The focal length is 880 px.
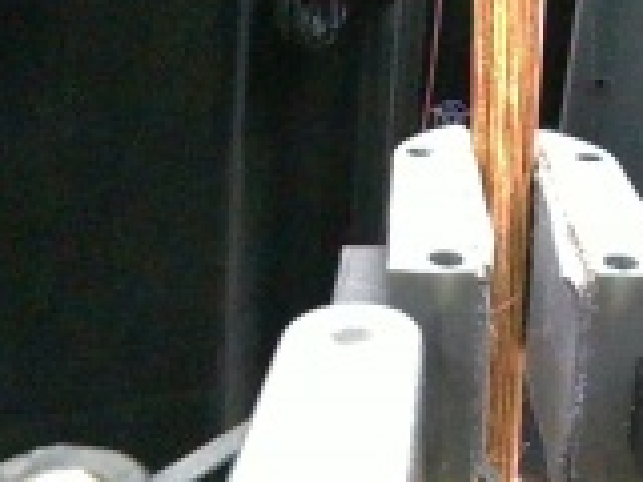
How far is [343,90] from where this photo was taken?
148.3 centimetres

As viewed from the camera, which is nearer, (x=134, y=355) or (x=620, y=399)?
(x=620, y=399)

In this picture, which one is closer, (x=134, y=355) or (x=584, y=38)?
(x=134, y=355)

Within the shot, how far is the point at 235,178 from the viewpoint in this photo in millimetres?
1354

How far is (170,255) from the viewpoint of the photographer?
130.1 centimetres

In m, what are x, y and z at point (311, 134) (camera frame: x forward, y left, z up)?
(1.452, 0.013, 0.178)

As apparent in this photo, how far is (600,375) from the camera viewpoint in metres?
0.077

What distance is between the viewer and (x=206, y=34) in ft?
4.108

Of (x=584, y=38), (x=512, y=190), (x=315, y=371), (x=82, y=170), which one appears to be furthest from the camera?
(x=584, y=38)

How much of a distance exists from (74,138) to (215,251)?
302mm

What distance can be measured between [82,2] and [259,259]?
50.0 cm

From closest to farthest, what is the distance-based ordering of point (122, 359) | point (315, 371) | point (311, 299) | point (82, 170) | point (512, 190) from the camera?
1. point (315, 371)
2. point (512, 190)
3. point (82, 170)
4. point (122, 359)
5. point (311, 299)

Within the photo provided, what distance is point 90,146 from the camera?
1167 mm

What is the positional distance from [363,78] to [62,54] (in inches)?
21.88

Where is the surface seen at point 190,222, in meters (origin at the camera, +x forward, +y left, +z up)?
(1.316, 0.187, 0.029)

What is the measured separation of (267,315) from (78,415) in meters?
0.346

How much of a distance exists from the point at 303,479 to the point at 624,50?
5.092 feet

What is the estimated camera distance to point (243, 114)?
1.338 metres

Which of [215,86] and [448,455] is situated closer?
[448,455]

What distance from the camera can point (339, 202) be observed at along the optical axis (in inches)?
60.37

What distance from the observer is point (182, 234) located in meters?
1.308

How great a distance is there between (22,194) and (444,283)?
1106 mm

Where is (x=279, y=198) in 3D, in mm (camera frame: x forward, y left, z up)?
(1434, 64, 70)
